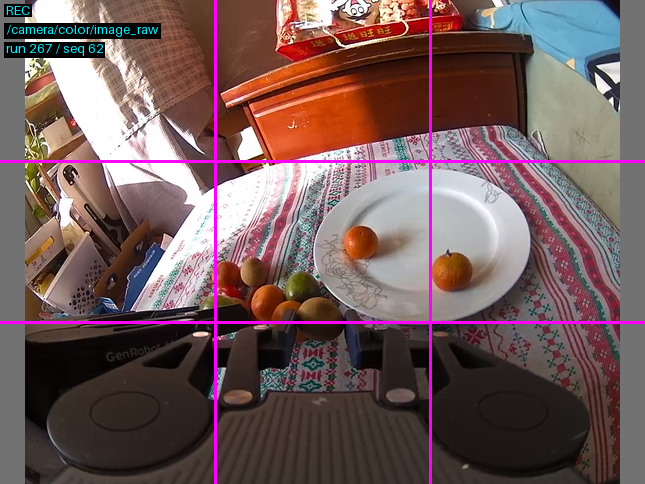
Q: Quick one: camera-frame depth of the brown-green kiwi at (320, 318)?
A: ~0.138 meters.
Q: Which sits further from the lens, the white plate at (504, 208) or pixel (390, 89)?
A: Pixel (390, 89).
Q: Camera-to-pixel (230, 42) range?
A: ~0.643 meters.
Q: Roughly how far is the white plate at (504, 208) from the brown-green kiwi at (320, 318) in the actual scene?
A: ~0.210 meters.
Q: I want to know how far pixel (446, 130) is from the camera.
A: ~0.358 meters.
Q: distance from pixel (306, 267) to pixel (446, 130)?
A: ~0.296 meters.
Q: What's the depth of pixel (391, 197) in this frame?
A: ~0.300 meters.
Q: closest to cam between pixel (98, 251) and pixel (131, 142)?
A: Pixel (131, 142).
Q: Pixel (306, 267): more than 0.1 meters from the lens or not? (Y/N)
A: Y.
